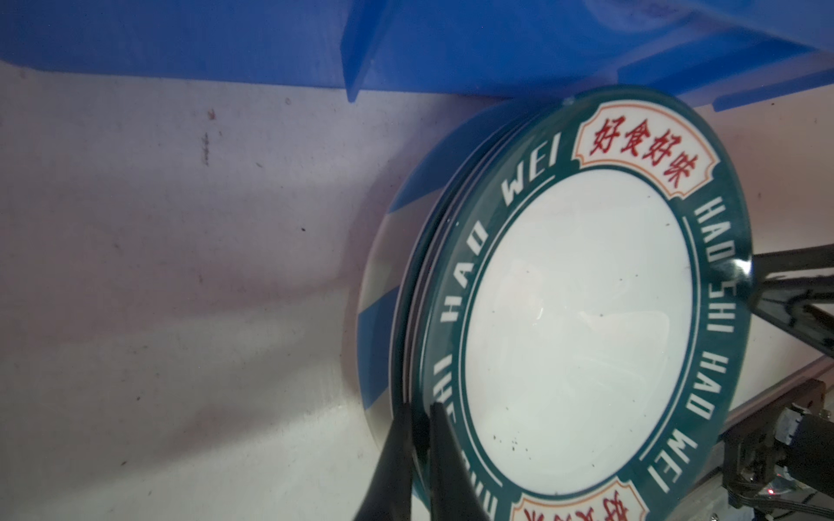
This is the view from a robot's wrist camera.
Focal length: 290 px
<question>how much to nudge the hand left or right for the green-rimmed plate located at x=583, y=315
Give it in centimeters.</question>
<answer>Right by 8.0 cm</answer>
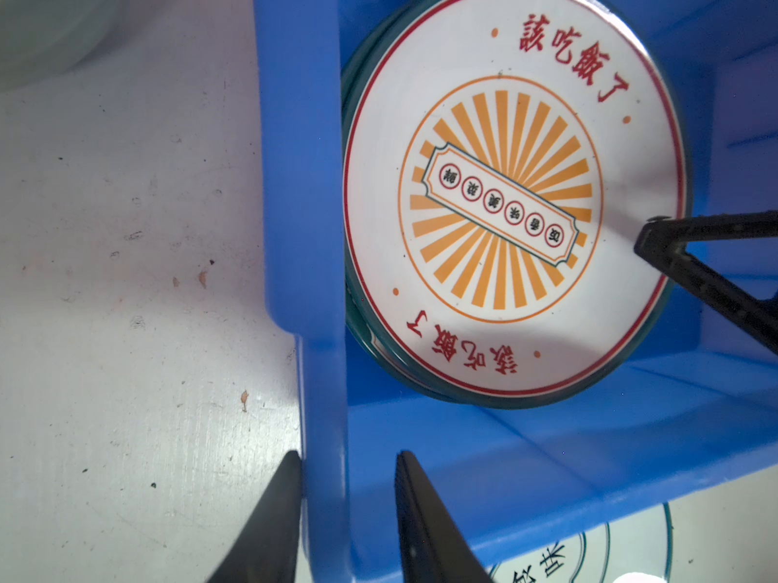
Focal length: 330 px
<question>how much to nudge the hand left or right for the bin located at x=702, y=411
Give it in centimeters.</question>
<answer>Right by 19.9 cm</answer>
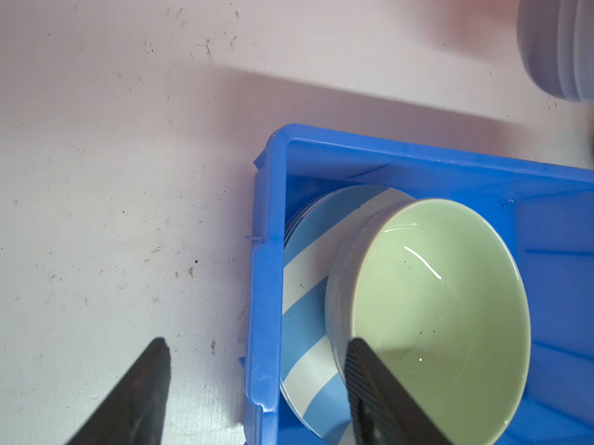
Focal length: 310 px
<question>how much to nudge the hand left or right for the blue-white striped plate located at x=313, y=388
Give it in centimeters.</question>
<answer>Right by 4.3 cm</answer>
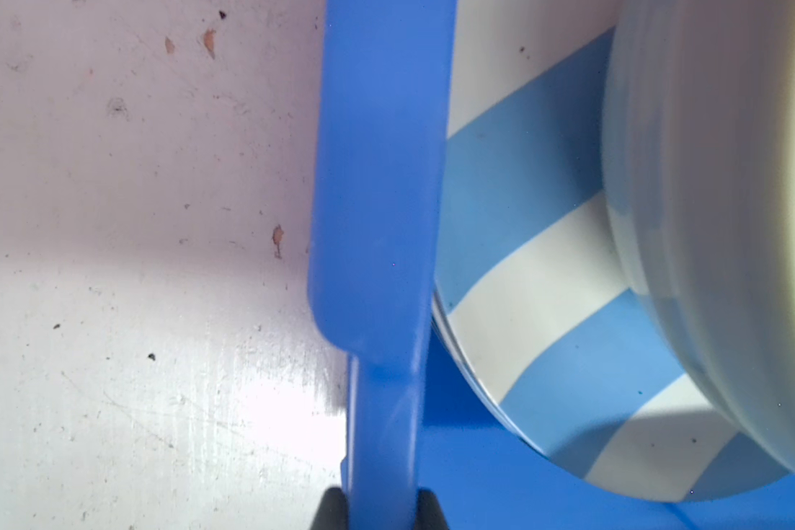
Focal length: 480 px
<question>how much to nudge the hand left or right for the blue-white striped plate located at x=571, y=368
Give it in centimeters.</question>
<answer>Right by 5.6 cm</answer>
